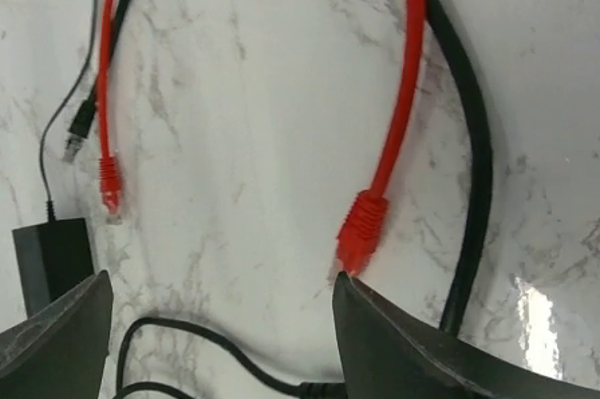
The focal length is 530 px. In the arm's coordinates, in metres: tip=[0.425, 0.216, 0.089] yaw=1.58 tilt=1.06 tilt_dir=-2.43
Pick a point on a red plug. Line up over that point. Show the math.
Red plug: pixel (359, 234)
Spot straight below the gripper: (358, 254)
Error right in the image: about 0.001 m
Error up in the image: about 0.008 m
Image right, in the arm's axes = (cos(yaw), sin(yaw)) = (cos(1.58), sin(1.58)) = (-0.009, 1.000)
Image up, in the arm's axes = (-sin(yaw), cos(yaw)) = (-1.000, -0.009)
Move = error right * image right + error up * image up = 0.001 * (-0.009, 1.000) + 0.008 * (-1.000, -0.009) = (-0.008, 0.001) m
Goal = tip + move = (0.425, 0.216) + (-0.008, 0.001) = (0.417, 0.217) m
Distance to move = sqrt((-0.008)^2 + 0.001^2) = 0.008 m
Lined up before moving (within 0.02 m)? 0.008 < 0.02, so yes
